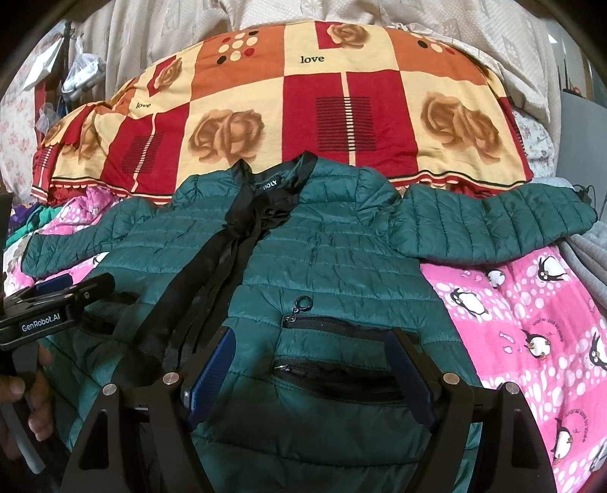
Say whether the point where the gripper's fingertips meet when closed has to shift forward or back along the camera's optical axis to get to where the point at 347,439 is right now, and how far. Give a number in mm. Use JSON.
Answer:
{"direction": "back", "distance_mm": 22}

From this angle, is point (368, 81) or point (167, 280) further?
point (368, 81)

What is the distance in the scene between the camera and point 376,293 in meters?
0.210

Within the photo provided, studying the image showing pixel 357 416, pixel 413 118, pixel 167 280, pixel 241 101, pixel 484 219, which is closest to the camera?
pixel 357 416

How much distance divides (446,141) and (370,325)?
0.435 metres

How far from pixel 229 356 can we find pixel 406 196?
361 millimetres

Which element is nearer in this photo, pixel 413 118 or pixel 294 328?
pixel 294 328

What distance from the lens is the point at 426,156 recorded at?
0.386 meters

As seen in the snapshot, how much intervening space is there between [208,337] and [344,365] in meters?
0.101

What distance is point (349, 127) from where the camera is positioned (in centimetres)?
40.7

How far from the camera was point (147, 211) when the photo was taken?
1.172 feet

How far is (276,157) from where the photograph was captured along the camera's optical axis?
43.9cm

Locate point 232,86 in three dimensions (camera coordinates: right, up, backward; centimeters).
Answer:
(-17.9, 44.8, -42.4)

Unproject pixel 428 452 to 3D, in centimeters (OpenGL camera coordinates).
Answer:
(3.3, -4.9, -4.2)

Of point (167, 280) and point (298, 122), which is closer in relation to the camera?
point (167, 280)

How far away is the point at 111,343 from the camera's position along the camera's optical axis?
0.143 m

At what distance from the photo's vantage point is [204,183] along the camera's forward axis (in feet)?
1.429

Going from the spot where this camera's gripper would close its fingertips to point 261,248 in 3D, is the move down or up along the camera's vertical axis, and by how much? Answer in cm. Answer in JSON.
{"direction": "up", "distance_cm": 6.1}

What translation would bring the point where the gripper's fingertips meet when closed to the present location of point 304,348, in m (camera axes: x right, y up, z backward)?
(-0.002, -0.020, -0.032)

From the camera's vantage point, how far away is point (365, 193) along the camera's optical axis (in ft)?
1.272

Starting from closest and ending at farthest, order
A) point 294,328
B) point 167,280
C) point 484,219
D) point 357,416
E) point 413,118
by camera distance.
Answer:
point 357,416 → point 294,328 → point 167,280 → point 484,219 → point 413,118

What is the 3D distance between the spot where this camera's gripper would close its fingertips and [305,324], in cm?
4.9

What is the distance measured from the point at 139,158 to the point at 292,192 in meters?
0.469

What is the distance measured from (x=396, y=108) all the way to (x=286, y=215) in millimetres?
335

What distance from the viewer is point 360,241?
306 mm

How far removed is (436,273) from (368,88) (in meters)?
0.412

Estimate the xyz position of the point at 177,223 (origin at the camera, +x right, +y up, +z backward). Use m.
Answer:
(-0.207, 0.074, -0.333)
